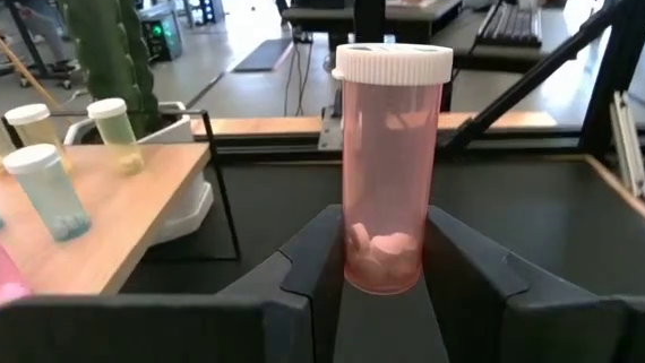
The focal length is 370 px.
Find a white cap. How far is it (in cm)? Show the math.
Position in the image: (372, 63)
Edge pixels: (336, 63), (452, 66)
Span in pixels = √((452 − 336)² + (66 − 63)²) = 116 px
Actual span ≈ 2.6 cm
Distance from the camera = focal length × actual span ÷ span in pixels = 370 × 2.6 ÷ 116 = 8.3 cm
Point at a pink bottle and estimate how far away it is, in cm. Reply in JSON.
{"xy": [393, 75], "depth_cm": 7.7}
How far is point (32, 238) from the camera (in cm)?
24.4
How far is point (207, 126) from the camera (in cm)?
35.3
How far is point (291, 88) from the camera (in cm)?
324.6
